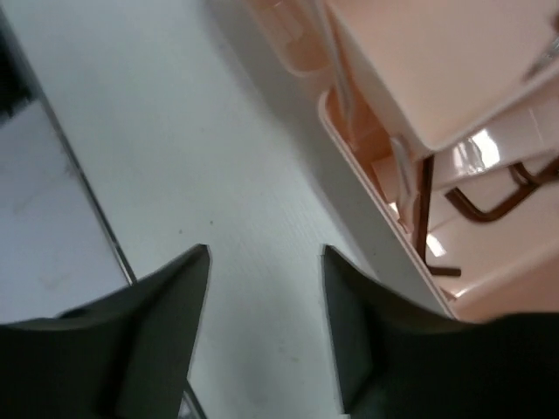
What's the front-to-back distance from the spot at (383, 25) to the spot at (288, 226), relative to the camera?
Answer:
130 millimetres
the spot at (256, 113) further than 800 millimetres from cam
(Y/N)
Answer:
N
The spot at (284, 372) is how far from the camera?
Answer:
328 millimetres
Guess how far the spot at (179, 400) is from the lens.
Answer:
108 millimetres
